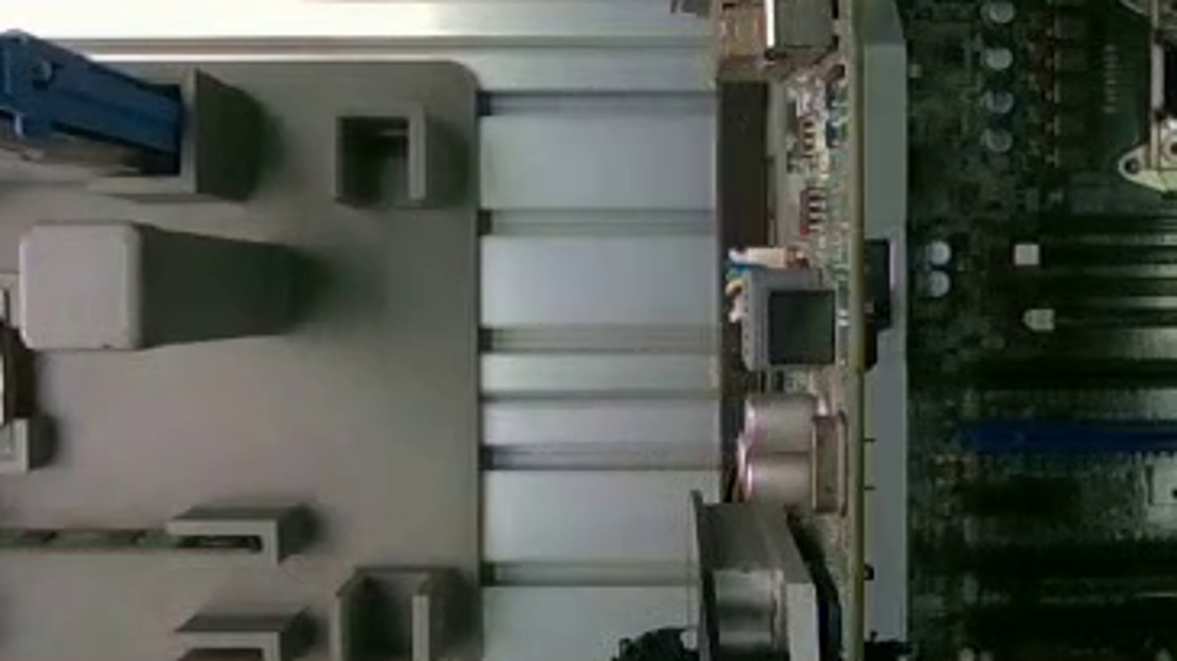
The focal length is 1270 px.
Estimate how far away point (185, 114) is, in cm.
38.4
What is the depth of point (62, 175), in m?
0.406
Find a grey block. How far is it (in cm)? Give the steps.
Position in the image: (104, 282)
Edge pixels: (156, 227), (156, 346)
Size in the image = 346 - 227 = 119 px
Actual size ≈ 2.8 cm
Depth = focal length · actual size / size in the image = 1270 · 2.8 / 119 = 29.9 cm
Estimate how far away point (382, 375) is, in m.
0.427
